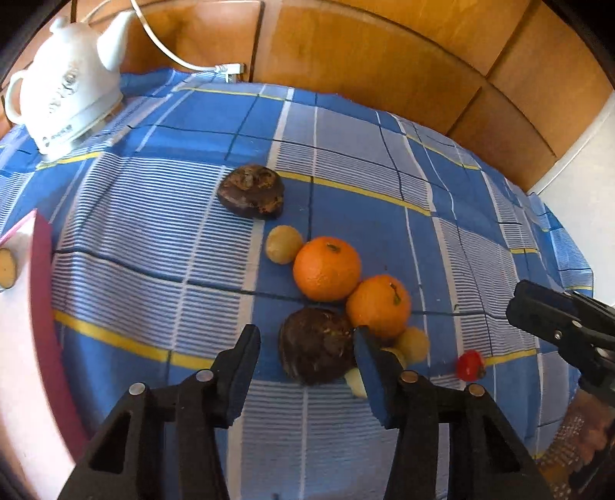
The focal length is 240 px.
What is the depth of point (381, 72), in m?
0.272
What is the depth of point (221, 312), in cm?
13.2
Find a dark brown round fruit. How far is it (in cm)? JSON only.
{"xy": [314, 340], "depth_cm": 11.6}
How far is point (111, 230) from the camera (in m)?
0.123
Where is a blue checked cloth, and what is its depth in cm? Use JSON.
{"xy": [161, 276], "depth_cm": 13.0}
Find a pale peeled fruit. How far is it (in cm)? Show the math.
Location: (285, 242)
Endpoints: (272, 261), (293, 227)
Span in the image = √((293 - 272)² + (261 - 227)²) = 40 px
Physical span ≈ 2.5 cm
Distance = focal length · physical span / span in the image = 240 · 2.5 / 40 = 15.0 cm
